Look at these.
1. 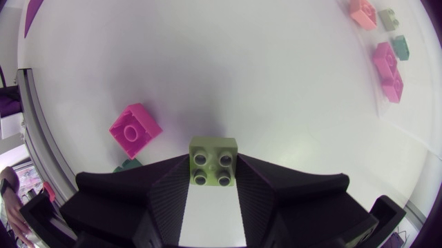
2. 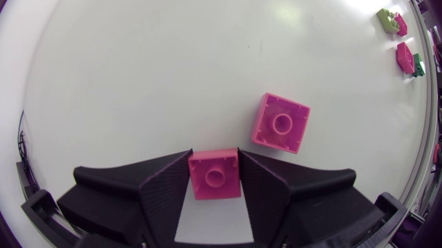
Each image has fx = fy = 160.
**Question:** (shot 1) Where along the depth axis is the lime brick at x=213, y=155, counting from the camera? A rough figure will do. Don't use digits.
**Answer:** Four inches

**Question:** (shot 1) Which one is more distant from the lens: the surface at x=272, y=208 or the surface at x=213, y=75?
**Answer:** The surface at x=213, y=75

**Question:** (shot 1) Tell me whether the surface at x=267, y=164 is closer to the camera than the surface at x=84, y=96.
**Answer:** Yes

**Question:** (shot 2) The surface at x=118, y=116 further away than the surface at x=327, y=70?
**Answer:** Yes

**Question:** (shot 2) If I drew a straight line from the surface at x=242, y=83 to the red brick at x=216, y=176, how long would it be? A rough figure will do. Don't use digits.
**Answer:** Three inches

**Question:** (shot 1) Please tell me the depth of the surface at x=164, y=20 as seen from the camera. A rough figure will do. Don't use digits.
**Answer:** Four inches

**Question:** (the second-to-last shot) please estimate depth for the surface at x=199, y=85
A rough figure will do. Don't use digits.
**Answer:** Five inches

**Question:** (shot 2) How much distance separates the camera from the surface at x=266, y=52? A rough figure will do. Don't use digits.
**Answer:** Four inches

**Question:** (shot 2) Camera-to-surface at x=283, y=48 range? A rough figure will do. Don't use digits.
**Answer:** Four inches

